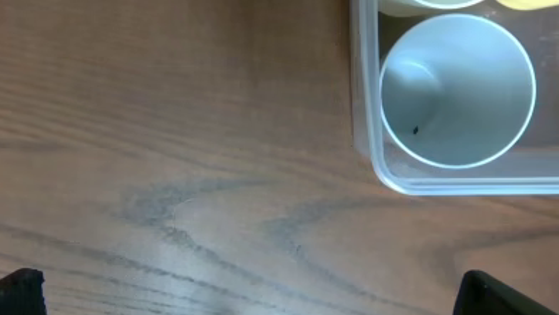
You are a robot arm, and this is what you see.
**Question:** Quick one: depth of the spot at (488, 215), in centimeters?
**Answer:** Depth: 32.9 cm.

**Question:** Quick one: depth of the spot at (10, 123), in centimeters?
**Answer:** Depth: 30.4 cm.

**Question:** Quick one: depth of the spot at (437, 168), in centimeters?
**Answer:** Depth: 25.1 cm.

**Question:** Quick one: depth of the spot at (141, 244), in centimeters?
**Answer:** Depth: 31.6 cm.

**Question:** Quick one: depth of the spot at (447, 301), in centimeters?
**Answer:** Depth: 33.2 cm.

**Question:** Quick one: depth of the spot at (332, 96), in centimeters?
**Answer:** Depth: 31.6 cm.

